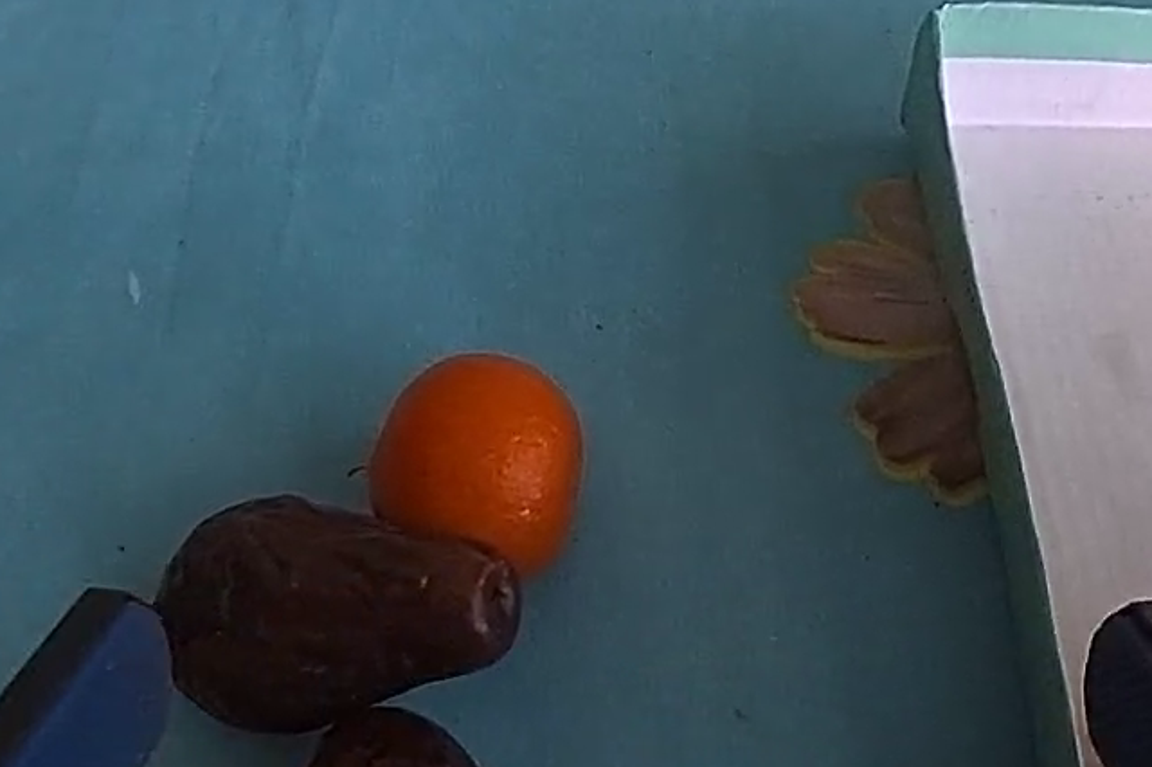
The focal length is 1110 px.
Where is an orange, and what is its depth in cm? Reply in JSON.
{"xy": [474, 456], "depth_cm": 15.4}
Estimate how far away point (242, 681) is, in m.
0.138
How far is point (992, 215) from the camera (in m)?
0.211
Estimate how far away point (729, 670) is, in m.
0.161
